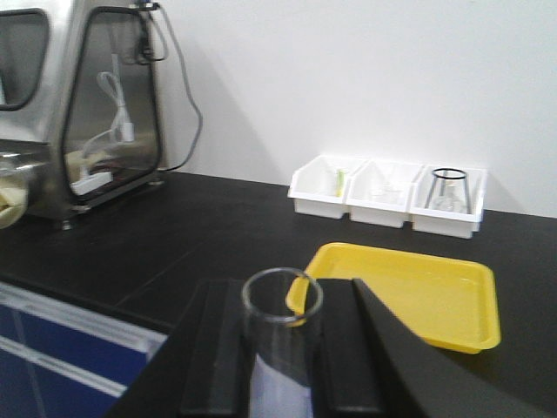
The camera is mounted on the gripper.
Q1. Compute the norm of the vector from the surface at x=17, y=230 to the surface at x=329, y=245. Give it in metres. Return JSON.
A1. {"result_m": 0.844}

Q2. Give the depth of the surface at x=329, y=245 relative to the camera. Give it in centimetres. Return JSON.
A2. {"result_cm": 95.3}

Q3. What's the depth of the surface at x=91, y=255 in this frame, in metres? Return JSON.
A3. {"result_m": 1.010}

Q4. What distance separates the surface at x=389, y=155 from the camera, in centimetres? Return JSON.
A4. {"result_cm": 127.1}

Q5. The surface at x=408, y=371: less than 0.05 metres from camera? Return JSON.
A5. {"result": false}

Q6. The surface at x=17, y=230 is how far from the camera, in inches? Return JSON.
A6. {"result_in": 46.0}

